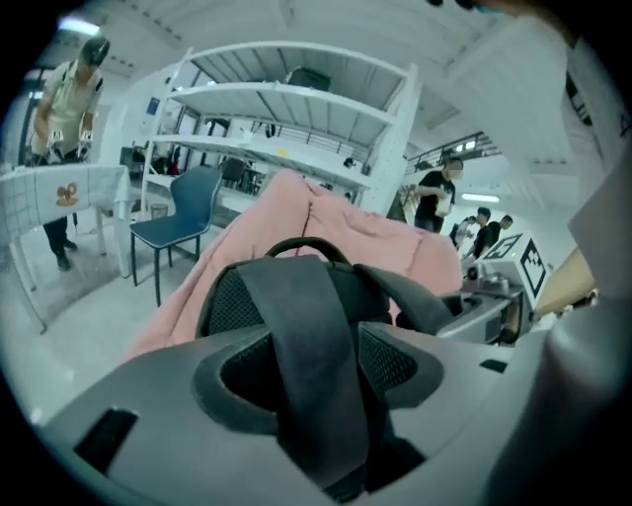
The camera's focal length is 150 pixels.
### Can you tell how far the surface at column 198, row 282 is from the camera in m? Reply in plain English.
Close to 0.21 m.

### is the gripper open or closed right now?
Can't tell, no jaws clearly visible

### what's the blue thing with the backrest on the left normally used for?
It's a chair, so it's for sitting on.

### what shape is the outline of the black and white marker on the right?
It's a square, seen at an angle.

### How far from the blue chair at column 184, row 211 is the surface at column 346, row 187 in m? Reply in plain English.
Roughly 1.27 m in a straight line.

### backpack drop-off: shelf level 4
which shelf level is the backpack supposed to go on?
The backpack should go on shelf level 4.

### Which sits further from the lens, the blue chair at column 184, row 211 or the surface at column 346, row 187? Reply in plain English.
The surface at column 346, row 187, I'd say.

### I'd like the distance from the camera to the surface at column 219, row 130. (Unit: m) Reply in plain English.
The depth is 4.67 m.

